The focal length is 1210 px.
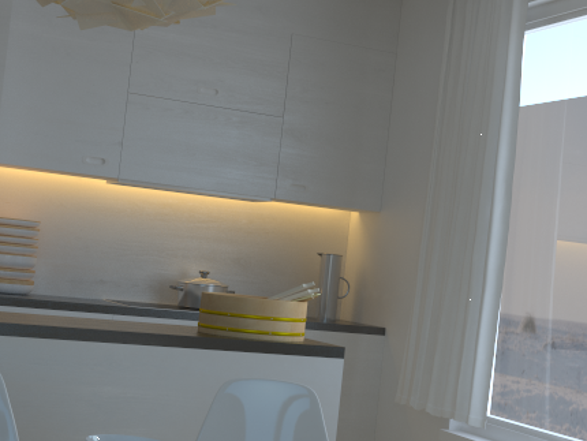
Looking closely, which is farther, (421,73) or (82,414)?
(421,73)

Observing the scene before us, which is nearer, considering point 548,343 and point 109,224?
point 548,343

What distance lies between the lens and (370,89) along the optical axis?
638cm

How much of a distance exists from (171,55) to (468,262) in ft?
6.02

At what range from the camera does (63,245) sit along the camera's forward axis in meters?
6.19

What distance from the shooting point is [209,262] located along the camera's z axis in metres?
6.46

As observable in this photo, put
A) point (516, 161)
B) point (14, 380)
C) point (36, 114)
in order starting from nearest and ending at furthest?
point (14, 380) → point (516, 161) → point (36, 114)

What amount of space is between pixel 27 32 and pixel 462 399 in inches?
103

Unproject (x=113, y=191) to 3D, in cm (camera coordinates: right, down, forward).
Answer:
(-91, -15, 628)

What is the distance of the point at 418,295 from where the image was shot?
5735 millimetres

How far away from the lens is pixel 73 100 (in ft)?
19.1

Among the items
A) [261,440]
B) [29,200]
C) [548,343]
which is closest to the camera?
[261,440]

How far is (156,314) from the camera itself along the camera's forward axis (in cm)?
575

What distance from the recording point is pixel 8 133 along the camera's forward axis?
18.7 ft

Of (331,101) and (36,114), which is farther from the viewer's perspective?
(331,101)

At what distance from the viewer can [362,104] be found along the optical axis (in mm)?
6358

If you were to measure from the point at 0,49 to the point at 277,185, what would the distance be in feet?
4.95

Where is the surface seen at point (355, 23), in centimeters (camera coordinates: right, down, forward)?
(33, -103, 635)

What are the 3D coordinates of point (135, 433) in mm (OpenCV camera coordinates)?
(-495, 674, 3874)

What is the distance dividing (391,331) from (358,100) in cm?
123

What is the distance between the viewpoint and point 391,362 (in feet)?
20.0

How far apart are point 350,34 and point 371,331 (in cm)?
155

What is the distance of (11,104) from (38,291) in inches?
38.9
